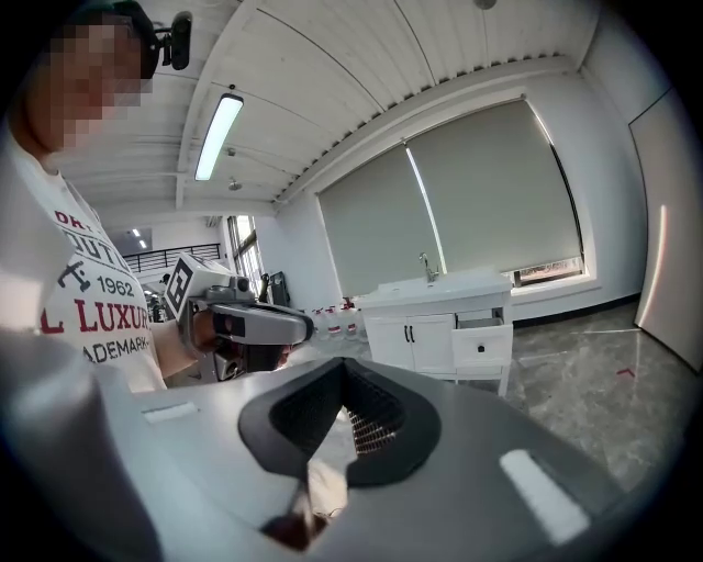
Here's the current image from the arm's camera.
Question: How far is the surface at (389, 218) from where the picture was taken? Roughly is fine.
Answer: 2.3 m

Question: How far is the surface at (357, 281) from where the picture was taken? Roughly is fine.
Answer: 2.8 m

Question: How far is the surface at (209, 203) from where the picture was taken? Roughly is fine.
Answer: 2.2 m

Question: How far is the surface at (230, 240) from where the picture was taken? Roughly is fine.
Answer: 6.5 m

Question: How far is the surface at (338, 215) from where the picture was taken? Roughly is fine.
Answer: 2.8 m

Question: How far is the surface at (360, 349) from where the picture was taken? Roughly is fine.
Answer: 2.2 m

Question: Tell me the distance from the viewpoint to the surface at (343, 308). Roughly is fine.
Answer: 2.6 m

Question: Next, the distance between the surface at (338, 215) and the surface at (360, 349). Roughly is fine.
Answer: 2.2 m

